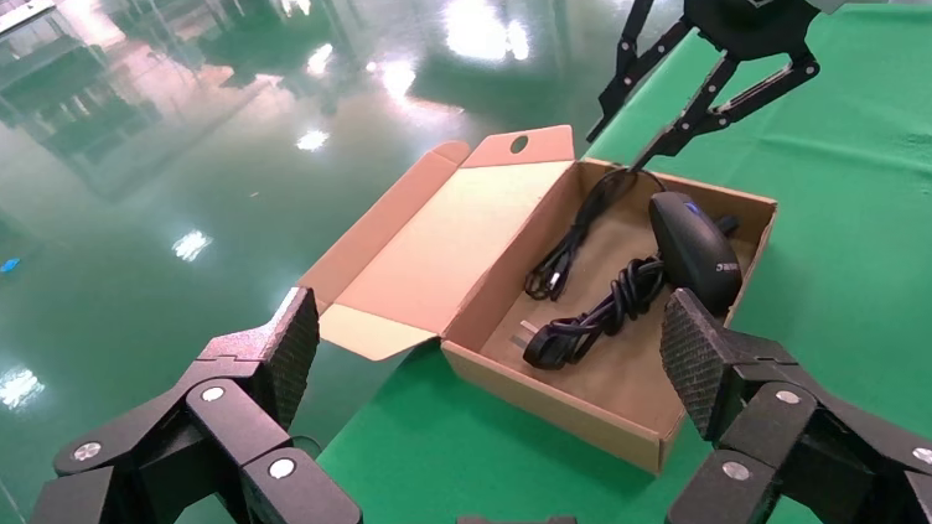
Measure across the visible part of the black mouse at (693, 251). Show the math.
True size: about 4.9 cm
Edges: (664, 262), (727, 240)
Size in pixels = sqrt((727 - 664)^2 + (262 - 240)^2) = 67 px
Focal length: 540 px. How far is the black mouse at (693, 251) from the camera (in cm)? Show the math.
Distance from the camera = focal length * true size / size in pixels = 540 * 4.9 / 67 = 39.5 cm
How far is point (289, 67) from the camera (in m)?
2.778
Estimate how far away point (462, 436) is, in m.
0.423
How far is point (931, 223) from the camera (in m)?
0.447
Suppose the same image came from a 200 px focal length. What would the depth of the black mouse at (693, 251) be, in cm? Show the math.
Distance from the camera = focal length * true size / size in pixels = 200 * 4.9 / 67 = 14.6 cm
